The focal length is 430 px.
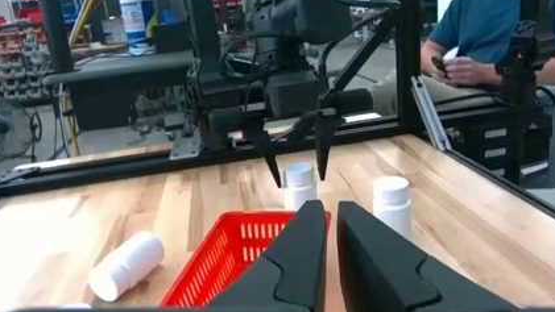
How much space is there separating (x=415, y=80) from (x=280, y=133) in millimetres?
274

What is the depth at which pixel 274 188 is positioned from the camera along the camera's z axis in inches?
25.08

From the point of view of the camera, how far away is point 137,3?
148.9cm

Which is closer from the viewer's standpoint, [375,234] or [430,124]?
[375,234]

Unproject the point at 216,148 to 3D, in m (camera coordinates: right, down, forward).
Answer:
(-0.108, -0.015, 0.768)

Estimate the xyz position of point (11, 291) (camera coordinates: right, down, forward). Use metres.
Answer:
(-0.287, 0.146, 0.470)

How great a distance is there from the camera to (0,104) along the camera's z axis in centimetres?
339.2

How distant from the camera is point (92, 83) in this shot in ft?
3.432

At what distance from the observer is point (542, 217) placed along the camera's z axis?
0.487m

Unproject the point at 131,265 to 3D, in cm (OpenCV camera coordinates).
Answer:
(-14.4, 10.8, 42.8)

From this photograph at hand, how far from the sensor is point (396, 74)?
866mm

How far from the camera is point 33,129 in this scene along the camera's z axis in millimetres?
3482

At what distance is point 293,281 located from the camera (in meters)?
0.065

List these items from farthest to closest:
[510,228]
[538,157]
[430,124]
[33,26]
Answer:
[33,26] > [538,157] > [430,124] > [510,228]

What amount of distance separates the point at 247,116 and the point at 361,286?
0.433 meters

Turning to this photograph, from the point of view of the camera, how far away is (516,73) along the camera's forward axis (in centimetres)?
79.7

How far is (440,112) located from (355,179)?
316mm

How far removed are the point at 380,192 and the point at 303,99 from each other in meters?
0.124

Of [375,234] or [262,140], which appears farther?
[262,140]

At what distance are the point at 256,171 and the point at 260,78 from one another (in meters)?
0.257

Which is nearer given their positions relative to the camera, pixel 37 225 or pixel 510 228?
pixel 510 228

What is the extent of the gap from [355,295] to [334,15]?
358 millimetres

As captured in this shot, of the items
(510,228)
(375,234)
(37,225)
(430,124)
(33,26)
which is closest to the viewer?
(375,234)
